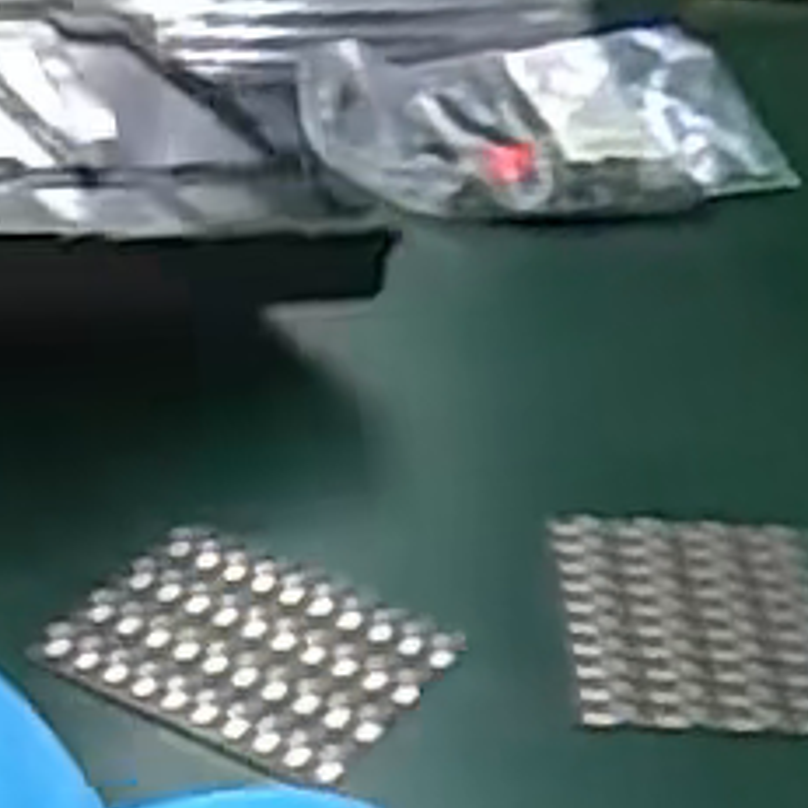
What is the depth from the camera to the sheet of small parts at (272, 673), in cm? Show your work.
Opposite edges: (30, 656), (461, 640)
Actual span across the view: about 12.4 cm
Span in the image = sqrt((461 - 30)^2 + (656 - 640)^2) = 431 px
Focal length: about 2100 px
Distance from the camera = focal length * actual span / span in the image = 2100 * 12.4 / 431 = 60.4 cm
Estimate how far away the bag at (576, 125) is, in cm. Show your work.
Opposite edges: (306, 138), (759, 116)
Actual span across the view: about 18.8 cm
Span in the image = sqrt((759 - 306)^2 + (138 - 116)^2) = 454 px
Distance from the camera = focal length * actual span / span in the image = 2100 * 18.8 / 454 = 87.0 cm
